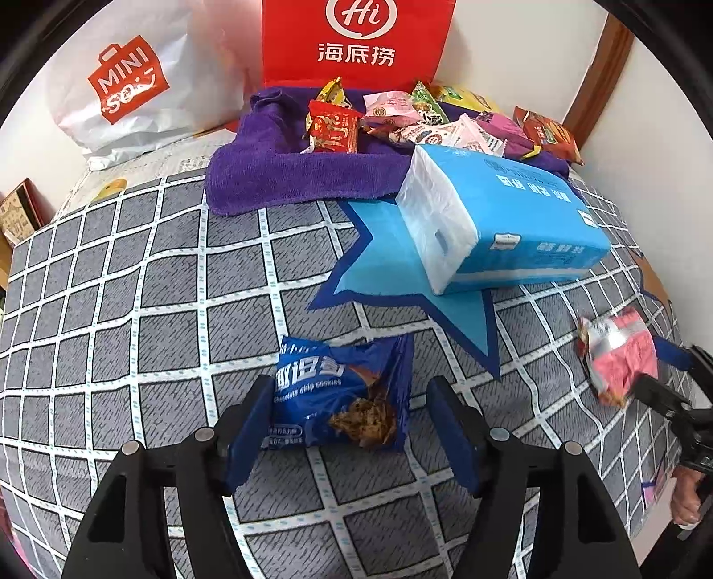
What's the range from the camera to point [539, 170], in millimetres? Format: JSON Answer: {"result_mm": 161}
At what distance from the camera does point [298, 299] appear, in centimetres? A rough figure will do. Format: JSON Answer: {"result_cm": 14}
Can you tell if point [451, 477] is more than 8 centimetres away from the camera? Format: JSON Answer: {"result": true}
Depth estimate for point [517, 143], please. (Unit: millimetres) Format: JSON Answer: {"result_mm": 216}
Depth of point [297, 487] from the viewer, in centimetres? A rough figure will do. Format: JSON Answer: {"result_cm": 10}
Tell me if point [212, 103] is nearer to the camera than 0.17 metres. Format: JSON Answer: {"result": false}
